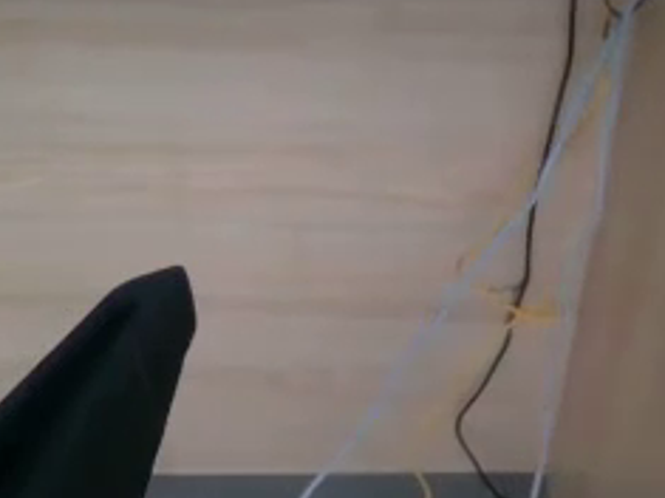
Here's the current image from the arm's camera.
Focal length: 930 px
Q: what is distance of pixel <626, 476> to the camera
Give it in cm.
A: Its depth is about 74.5cm.
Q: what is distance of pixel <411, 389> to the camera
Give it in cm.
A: Its depth is about 107.1cm.
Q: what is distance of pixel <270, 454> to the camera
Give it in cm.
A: Its depth is about 117.7cm.
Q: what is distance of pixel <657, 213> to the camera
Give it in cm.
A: Its depth is about 66.2cm.
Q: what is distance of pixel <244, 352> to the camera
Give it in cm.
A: Its depth is about 105.4cm.
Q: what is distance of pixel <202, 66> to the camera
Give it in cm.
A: Its depth is about 81.7cm.
